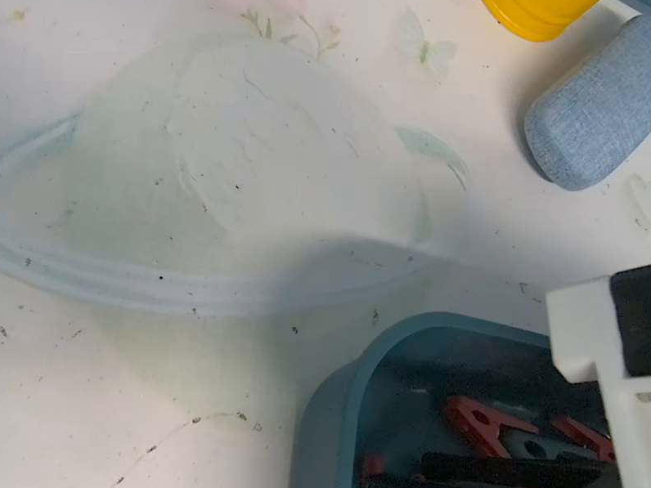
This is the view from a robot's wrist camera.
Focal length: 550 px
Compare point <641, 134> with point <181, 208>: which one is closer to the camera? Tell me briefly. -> Point <181, 208>, I think.
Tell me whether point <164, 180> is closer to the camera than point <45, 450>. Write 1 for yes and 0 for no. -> 0
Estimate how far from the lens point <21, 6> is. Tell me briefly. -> Maybe 25.1cm.
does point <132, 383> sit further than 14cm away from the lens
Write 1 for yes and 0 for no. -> 1
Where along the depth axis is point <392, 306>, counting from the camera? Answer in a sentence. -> Its depth is about 29.8cm.
